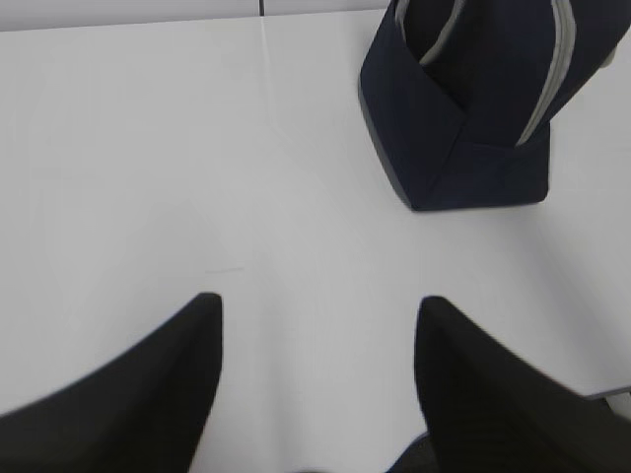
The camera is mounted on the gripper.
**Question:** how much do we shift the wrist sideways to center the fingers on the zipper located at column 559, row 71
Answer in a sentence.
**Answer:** It comes to 17.4 centimetres to the right.

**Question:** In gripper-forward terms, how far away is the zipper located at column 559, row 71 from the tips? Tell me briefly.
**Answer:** 27.3 centimetres from the fingertips.

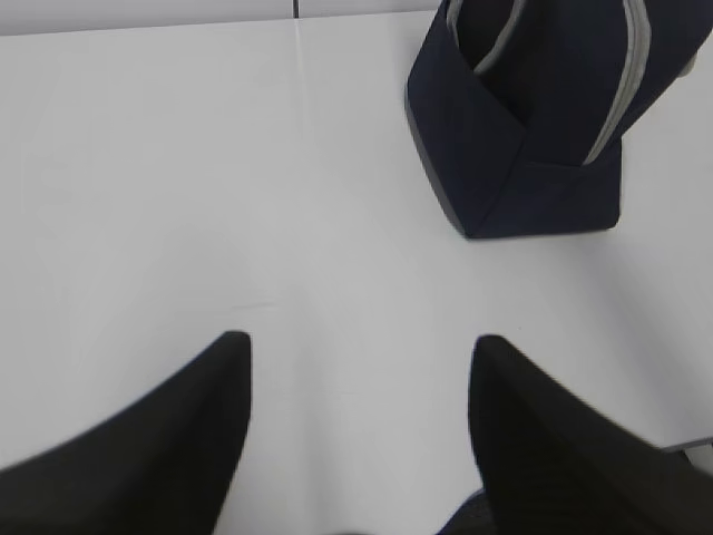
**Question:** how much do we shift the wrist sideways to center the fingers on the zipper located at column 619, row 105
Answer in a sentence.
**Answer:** It comes to 17.0 centimetres to the right.

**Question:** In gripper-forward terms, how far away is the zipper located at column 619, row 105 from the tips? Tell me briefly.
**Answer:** 27.5 centimetres from the fingertips.

